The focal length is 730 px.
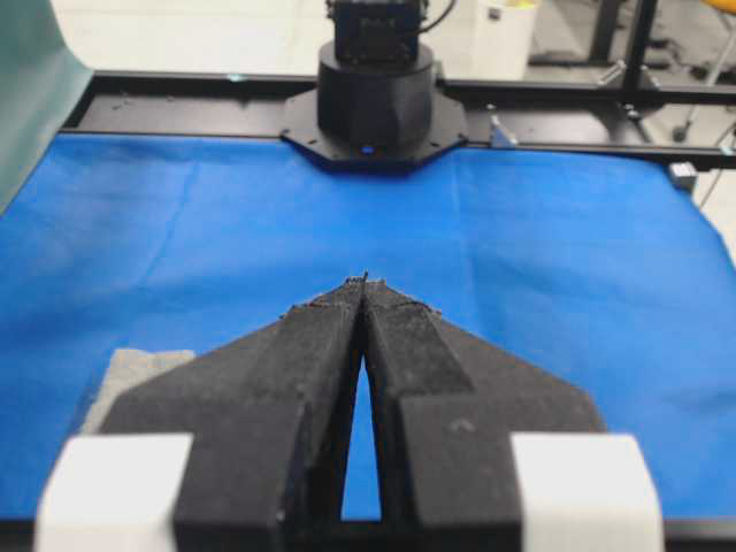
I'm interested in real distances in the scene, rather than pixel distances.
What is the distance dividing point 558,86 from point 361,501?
2.129 ft

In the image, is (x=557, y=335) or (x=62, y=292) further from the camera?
(x=62, y=292)

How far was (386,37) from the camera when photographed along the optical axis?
0.708 metres

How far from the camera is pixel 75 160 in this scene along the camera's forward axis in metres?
0.761

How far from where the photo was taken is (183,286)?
1.910 feet

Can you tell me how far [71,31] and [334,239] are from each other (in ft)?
6.677

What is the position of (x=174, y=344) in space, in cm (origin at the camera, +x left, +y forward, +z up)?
(3.4, 13.6, -1.4)

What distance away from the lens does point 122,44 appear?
2213mm

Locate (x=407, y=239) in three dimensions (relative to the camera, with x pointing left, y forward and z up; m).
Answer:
(-0.046, 0.644, 0.027)

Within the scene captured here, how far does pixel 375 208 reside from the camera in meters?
0.687

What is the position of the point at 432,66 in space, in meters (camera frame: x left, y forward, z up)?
(-0.079, 0.742, 0.208)

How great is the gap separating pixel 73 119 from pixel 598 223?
1.928 feet

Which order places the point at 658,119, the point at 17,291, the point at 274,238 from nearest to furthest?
the point at 17,291
the point at 274,238
the point at 658,119

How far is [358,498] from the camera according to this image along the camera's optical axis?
1.376ft

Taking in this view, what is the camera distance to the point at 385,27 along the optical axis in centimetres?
70.2

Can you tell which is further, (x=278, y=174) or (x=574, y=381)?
(x=278, y=174)

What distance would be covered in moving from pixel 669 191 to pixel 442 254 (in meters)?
0.264

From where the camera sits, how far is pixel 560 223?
2.194ft

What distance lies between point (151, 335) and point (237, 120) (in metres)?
0.749

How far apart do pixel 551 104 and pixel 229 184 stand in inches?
16.58

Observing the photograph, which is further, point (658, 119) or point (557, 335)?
point (658, 119)

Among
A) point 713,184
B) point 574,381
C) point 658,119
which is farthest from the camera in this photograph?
point 658,119

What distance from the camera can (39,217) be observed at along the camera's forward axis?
663 mm
